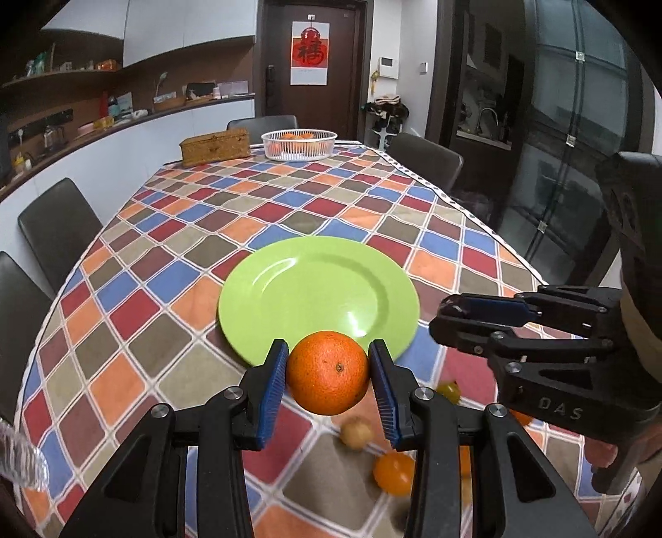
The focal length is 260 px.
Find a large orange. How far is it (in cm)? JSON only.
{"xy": [327, 374], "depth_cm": 10.2}
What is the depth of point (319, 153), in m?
0.773
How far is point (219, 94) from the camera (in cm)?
144.4
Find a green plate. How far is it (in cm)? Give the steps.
Location: (295, 288)
Edges: (218, 304), (416, 294)
Size in pixels = sqrt((416 - 218)**2 + (304 - 294)**2) = 198 px
Actual size ~ 22.0 cm
Depth = focal length * actual size / size in pixels = 260 * 22.0 / 198 = 28.9 cm
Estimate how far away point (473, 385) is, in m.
0.212
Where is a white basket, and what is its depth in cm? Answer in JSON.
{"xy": [315, 148], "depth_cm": 75.8}
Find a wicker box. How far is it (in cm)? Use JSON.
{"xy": [228, 144], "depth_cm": 74.9}
